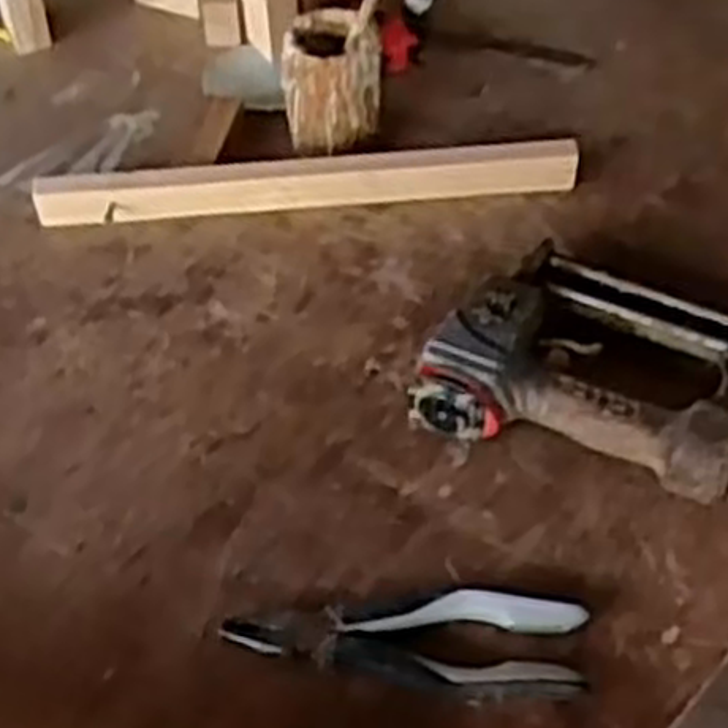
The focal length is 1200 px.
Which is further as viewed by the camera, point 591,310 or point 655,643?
point 591,310

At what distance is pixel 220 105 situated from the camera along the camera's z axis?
2.939ft

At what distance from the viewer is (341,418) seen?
0.768 meters

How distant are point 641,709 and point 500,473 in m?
0.167

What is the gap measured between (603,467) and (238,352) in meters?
0.249

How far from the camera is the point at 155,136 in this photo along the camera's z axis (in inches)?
35.37

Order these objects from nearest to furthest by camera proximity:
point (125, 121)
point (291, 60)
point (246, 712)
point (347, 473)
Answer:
point (246, 712)
point (347, 473)
point (291, 60)
point (125, 121)

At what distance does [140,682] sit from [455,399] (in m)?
0.245

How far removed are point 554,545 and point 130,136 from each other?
447mm

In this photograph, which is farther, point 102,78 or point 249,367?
point 102,78

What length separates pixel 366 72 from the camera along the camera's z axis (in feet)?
2.759

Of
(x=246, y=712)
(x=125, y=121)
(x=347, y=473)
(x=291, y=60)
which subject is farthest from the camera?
(x=125, y=121)

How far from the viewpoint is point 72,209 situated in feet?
2.791

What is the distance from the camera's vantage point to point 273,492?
28.91 inches

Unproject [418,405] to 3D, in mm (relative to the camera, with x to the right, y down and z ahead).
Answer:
(33, 26, 727)

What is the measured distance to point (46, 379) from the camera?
788 millimetres

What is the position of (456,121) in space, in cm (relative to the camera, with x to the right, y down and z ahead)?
(6.8, -17.9, 92.9)

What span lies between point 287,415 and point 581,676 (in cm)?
25.4

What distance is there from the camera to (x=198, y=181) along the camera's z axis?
847 mm

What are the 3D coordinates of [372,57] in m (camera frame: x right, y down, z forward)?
(0.005, -0.204, 0.839)

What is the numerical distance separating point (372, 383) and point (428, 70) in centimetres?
28.5

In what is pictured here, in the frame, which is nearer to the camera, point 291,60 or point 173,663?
point 173,663

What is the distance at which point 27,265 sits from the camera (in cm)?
84.5
